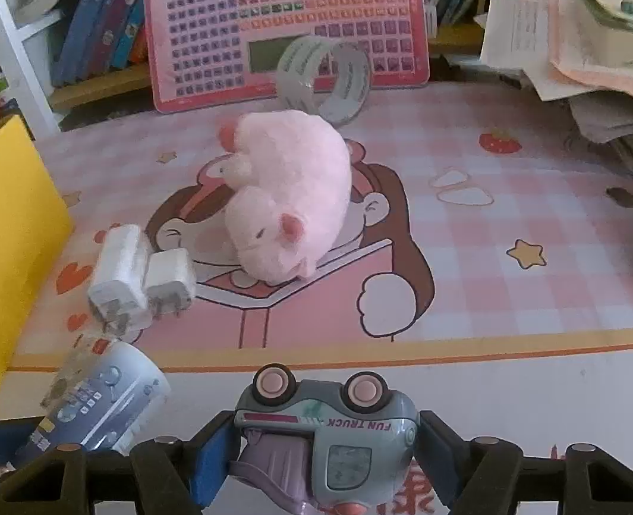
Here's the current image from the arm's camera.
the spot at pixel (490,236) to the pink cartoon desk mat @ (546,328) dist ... 7.7 cm
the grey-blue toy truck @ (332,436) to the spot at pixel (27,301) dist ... 27.9 cm
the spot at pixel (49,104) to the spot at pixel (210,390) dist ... 56.4 cm
